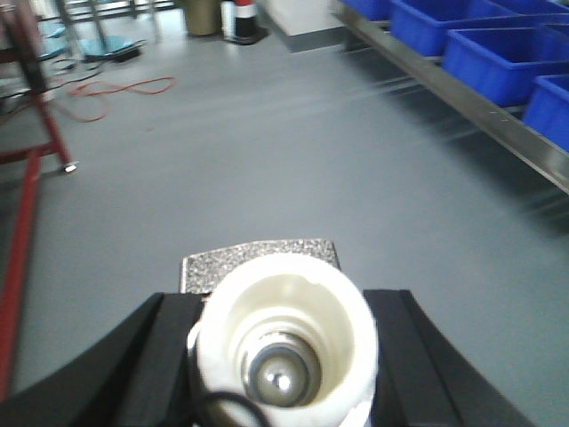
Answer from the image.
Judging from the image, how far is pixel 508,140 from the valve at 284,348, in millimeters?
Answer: 1916 mm.
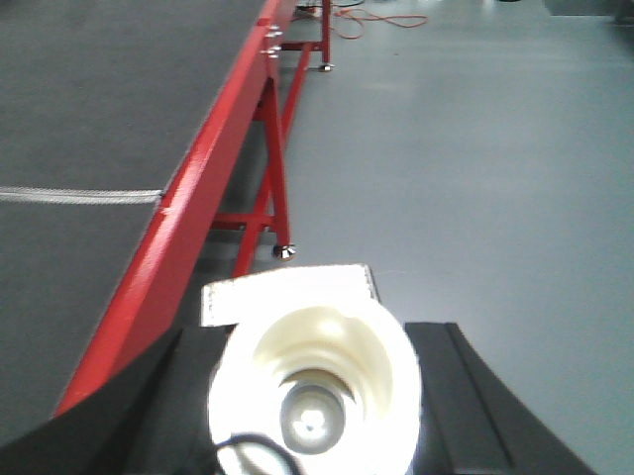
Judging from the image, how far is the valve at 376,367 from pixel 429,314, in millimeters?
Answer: 1430 mm.
